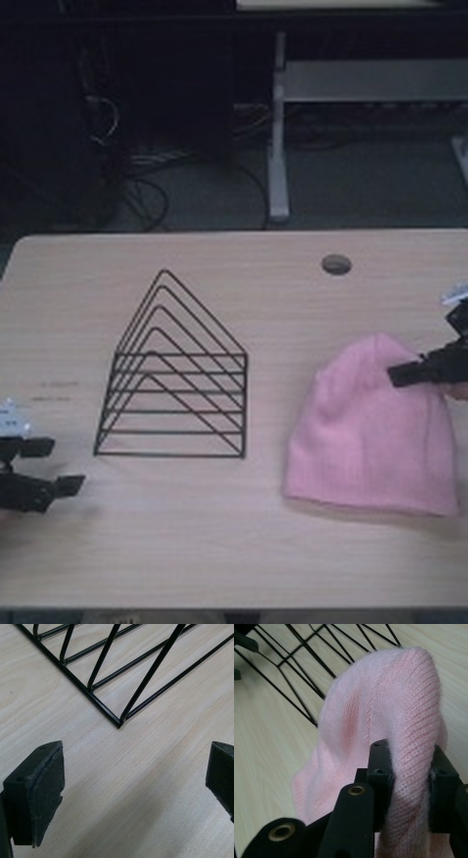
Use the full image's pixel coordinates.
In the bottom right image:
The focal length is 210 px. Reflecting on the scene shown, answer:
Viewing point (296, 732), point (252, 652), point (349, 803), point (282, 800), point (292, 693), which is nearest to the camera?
point (349, 803)

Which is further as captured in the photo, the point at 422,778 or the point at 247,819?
the point at 247,819

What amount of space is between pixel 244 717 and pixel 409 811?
15.42 inches

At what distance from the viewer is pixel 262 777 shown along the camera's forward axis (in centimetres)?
31.6

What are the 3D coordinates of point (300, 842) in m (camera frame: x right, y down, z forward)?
(-0.012, 0.025, 0.055)

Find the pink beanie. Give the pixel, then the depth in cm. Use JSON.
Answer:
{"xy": [390, 715], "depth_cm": 8.8}

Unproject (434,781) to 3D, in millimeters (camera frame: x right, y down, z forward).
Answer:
(30, 14, 72)

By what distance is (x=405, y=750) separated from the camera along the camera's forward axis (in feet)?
0.253

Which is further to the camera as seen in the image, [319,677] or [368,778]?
[319,677]

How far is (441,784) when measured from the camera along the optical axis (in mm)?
71

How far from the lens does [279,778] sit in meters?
0.300

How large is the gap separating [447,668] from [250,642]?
36.1cm

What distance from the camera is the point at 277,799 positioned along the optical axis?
0.287 m

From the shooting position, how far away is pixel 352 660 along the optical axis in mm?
327

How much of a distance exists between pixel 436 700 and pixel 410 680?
0.042 feet

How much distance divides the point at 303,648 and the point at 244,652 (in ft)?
0.612

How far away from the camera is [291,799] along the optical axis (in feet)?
0.902

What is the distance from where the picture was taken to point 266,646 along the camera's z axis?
0.472m
